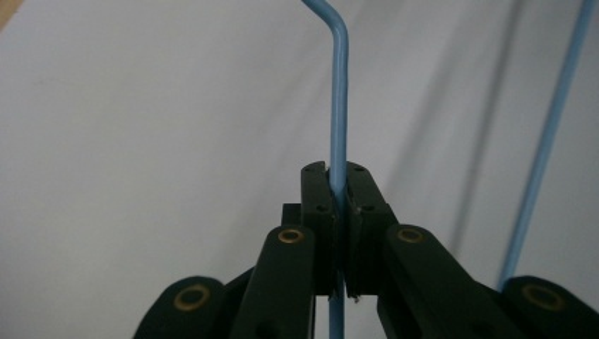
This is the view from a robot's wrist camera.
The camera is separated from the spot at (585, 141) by 139 mm.
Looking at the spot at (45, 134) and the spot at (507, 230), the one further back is the spot at (45, 134).
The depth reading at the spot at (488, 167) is 146 mm.
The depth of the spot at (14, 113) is 251 mm.
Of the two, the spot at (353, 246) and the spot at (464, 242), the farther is the spot at (464, 242).
